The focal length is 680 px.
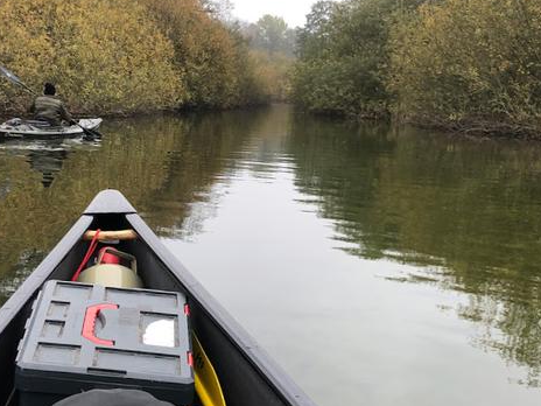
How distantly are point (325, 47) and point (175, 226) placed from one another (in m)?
39.2

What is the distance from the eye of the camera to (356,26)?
4143cm

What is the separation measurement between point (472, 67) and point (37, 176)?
2059cm

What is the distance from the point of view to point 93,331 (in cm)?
250

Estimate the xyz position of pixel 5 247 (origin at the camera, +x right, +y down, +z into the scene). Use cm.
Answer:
(-250, 42, 617)

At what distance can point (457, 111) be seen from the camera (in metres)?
29.2

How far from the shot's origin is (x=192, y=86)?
41.2m

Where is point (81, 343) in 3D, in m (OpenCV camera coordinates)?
(-0.68, 0.51, 2.39)

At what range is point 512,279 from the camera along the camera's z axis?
6.60 meters

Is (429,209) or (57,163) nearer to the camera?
(429,209)

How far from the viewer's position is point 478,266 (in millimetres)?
7020

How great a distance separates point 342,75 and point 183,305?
40.5m

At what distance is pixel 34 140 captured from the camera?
14.1 meters

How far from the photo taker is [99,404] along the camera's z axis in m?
1.88

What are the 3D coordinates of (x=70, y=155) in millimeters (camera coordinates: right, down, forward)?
(-4066, -965, 13529)

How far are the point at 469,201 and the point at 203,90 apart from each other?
32.5 meters

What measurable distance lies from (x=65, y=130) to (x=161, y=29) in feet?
80.1

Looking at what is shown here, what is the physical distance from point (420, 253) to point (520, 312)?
6.10 feet

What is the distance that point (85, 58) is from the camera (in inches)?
1020

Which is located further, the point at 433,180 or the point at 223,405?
the point at 433,180

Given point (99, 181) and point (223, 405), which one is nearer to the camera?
point (223, 405)

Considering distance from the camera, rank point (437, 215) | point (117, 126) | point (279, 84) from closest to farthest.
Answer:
1. point (437, 215)
2. point (117, 126)
3. point (279, 84)

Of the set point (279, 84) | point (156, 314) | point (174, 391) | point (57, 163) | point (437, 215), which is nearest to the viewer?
point (174, 391)
